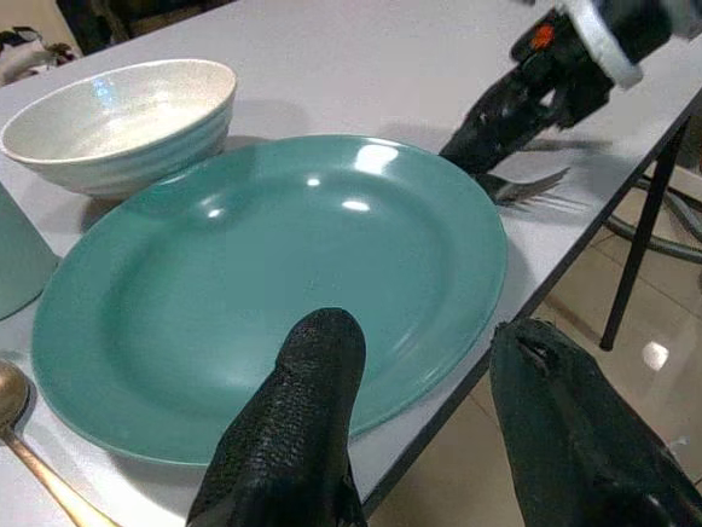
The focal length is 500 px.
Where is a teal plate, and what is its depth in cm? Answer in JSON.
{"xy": [167, 313], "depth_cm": 25.2}
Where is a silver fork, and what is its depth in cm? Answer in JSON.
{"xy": [505, 192], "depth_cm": 30.6}
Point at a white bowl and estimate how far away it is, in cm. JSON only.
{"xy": [123, 127], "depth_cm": 37.6}
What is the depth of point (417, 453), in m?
0.20
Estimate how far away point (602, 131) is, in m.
0.35
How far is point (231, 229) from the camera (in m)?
0.30
